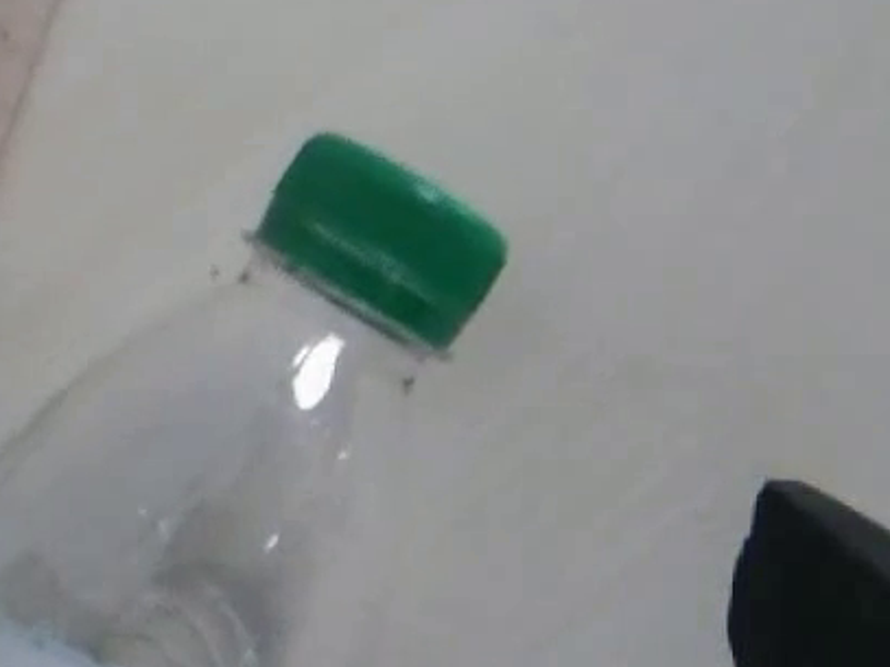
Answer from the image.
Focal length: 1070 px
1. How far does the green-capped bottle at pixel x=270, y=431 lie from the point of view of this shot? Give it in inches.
7.1 inches
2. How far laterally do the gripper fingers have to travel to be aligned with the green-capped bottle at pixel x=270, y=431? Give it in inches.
left 0.2 inches
